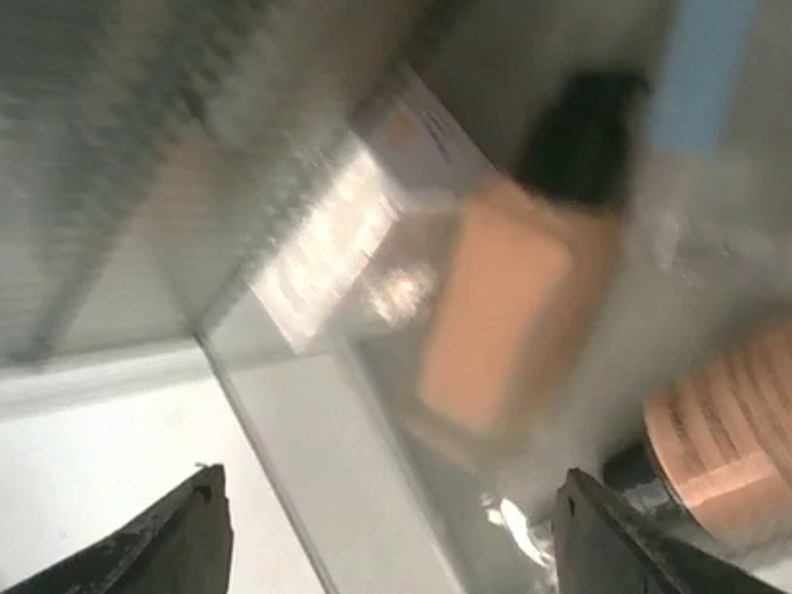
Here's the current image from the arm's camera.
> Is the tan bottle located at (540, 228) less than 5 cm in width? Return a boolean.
true
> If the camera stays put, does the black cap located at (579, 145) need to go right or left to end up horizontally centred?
left
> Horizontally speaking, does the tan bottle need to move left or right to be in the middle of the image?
left
